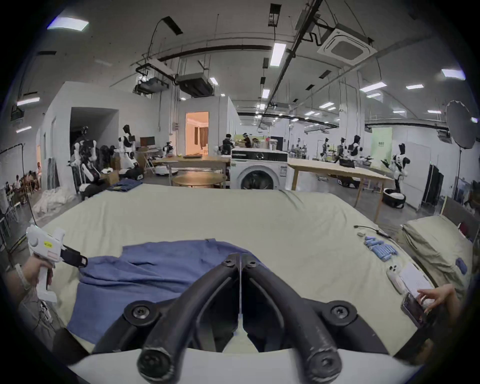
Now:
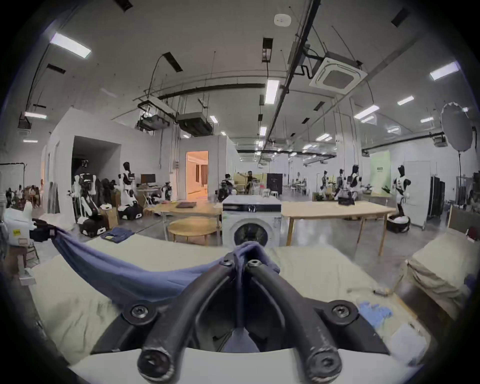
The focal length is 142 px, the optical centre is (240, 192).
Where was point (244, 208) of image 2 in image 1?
[252, 156]
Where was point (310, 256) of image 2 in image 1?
[321, 200]
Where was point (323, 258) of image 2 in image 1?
[333, 203]
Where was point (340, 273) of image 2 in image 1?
[351, 214]
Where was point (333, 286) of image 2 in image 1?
[348, 223]
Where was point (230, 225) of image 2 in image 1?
[238, 173]
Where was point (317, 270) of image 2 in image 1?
[330, 210]
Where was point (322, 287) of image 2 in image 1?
[338, 222]
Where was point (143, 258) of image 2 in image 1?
[153, 202]
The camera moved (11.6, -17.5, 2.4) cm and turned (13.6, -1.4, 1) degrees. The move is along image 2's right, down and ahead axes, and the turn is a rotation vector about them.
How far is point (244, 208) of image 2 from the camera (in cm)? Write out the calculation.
Same point in image 1: (252, 156)
Lens distortion: small
Without the rotation = (252, 156) rotated by (-13.6, 1.4, -1) degrees = (255, 190)
Parallax in y = 190 - 208 = -18 px
Pixels from centre = 190 - 192 = -2 px
Depth = (focal length * move down - pixels from centre * move ahead) / parallax = (142 * (-17.5) - (-2) * 2.4) / (-18) = (-2485 - (-4.8)) / (-18) = -2480.2 / (-18) = 137.8 cm
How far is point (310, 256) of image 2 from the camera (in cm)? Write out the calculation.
Same point in image 1: (321, 200)
Lens distortion: too large to triangulate
Estimated depth ≈ 79.4 cm
